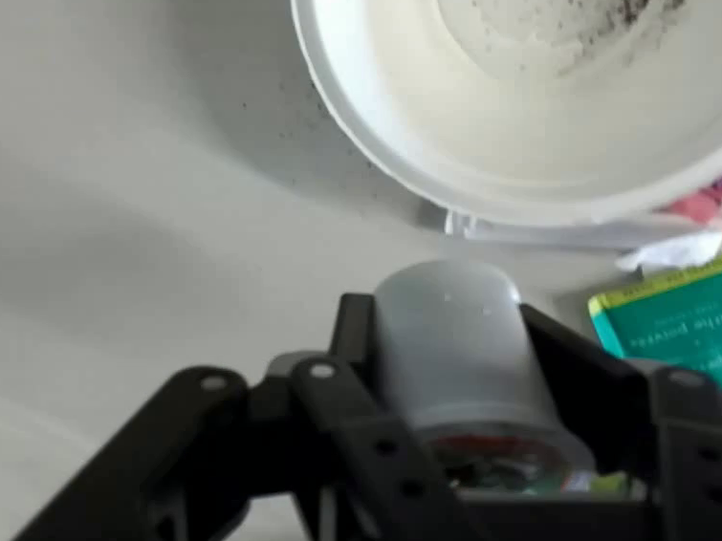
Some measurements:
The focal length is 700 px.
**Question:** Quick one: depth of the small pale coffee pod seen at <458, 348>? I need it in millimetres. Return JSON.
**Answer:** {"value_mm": 145}

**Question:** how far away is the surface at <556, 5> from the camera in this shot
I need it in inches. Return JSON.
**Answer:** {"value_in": 9.8}

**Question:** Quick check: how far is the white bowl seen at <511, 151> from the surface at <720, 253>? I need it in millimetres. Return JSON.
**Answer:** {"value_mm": 87}

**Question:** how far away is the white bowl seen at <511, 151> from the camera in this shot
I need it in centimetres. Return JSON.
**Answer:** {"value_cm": 24.2}

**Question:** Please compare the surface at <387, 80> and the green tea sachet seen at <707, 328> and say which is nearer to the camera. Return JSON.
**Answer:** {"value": "surface at <387, 80>"}

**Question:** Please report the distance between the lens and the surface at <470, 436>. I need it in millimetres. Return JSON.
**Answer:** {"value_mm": 132}

